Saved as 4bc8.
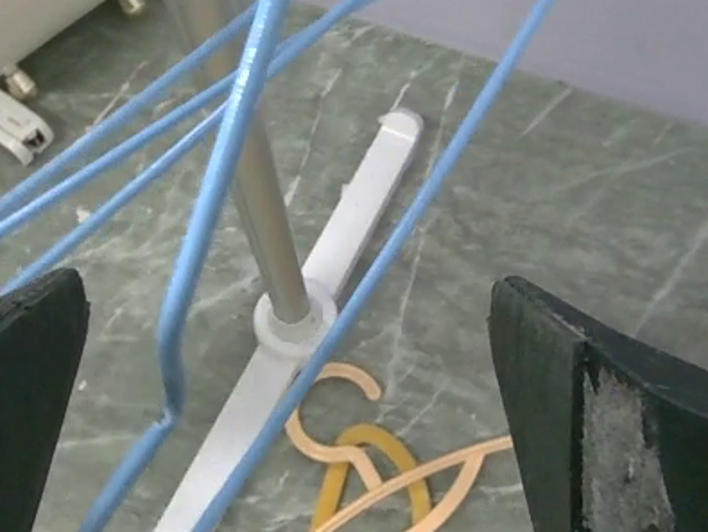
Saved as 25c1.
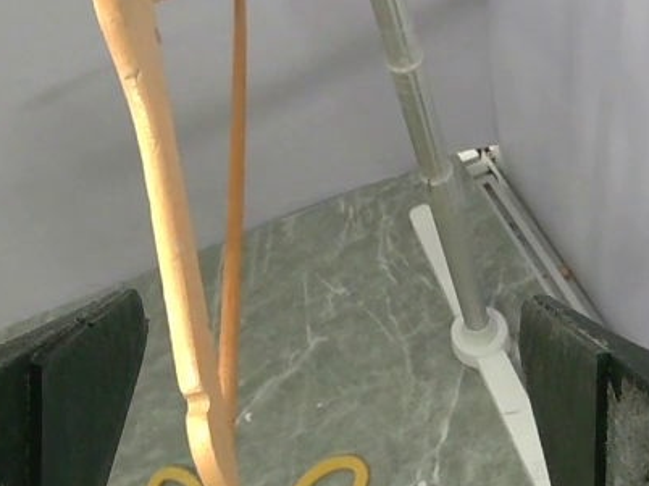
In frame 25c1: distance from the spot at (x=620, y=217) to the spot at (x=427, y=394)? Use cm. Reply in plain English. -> The distance is about 25.0 centimeters.
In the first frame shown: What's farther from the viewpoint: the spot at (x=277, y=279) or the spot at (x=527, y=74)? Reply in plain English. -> It would be the spot at (x=527, y=74).
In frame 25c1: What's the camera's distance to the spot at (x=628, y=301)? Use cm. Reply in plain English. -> The spot at (x=628, y=301) sits about 59.3 centimeters away.
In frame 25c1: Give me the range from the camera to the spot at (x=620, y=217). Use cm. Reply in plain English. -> It's 54.5 centimeters away.
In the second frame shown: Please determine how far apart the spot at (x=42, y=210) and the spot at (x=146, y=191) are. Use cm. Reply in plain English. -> Looks like 11.8 centimeters.
